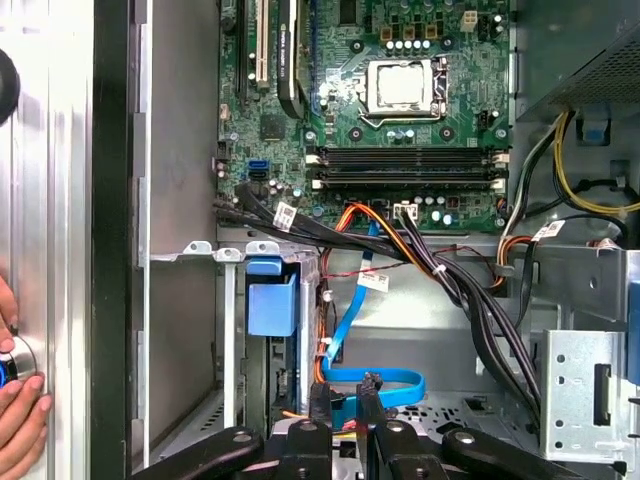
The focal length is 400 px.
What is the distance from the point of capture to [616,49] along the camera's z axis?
20.6 cm

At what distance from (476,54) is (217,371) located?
349mm

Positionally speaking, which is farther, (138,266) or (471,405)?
(471,405)

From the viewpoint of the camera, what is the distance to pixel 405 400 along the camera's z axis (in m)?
0.20

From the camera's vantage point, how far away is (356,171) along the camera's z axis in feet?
1.06

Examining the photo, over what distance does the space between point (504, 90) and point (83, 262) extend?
1.343 feet

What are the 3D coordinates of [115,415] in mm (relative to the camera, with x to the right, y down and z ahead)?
(-99, 83, 191)

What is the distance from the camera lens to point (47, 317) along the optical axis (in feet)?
1.26

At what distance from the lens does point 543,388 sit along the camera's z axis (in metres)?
0.18

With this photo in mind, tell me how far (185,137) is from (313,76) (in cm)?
11.7

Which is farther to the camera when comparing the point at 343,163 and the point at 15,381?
the point at 15,381

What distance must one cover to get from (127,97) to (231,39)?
19.0 cm

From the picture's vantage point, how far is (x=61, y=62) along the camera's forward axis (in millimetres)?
381

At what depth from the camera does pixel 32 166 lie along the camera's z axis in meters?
0.39

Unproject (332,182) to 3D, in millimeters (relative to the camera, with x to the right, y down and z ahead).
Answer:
(11, -49, 309)

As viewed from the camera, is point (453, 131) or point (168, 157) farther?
point (453, 131)

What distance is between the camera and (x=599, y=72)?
234 millimetres

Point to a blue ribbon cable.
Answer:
(344,327)
